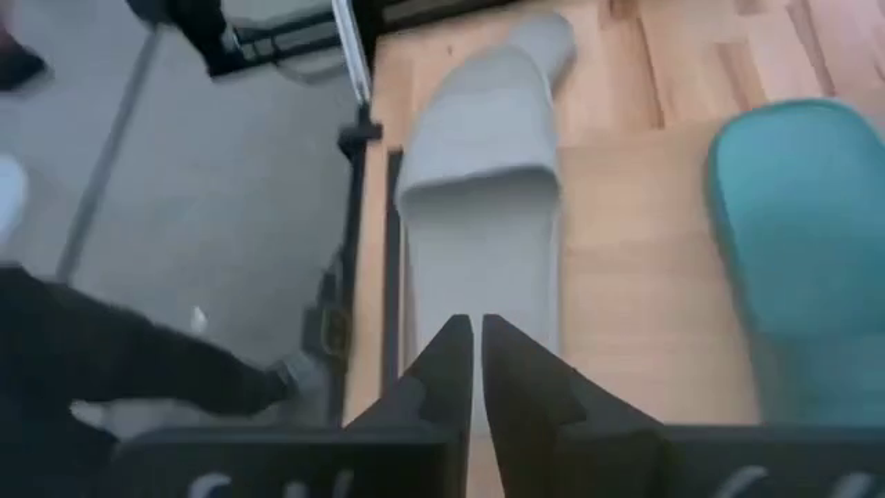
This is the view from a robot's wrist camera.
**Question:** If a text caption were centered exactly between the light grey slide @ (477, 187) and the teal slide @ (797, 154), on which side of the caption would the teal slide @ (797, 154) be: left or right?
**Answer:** Right.

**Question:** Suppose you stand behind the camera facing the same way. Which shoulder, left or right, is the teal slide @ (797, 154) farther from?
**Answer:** Left.

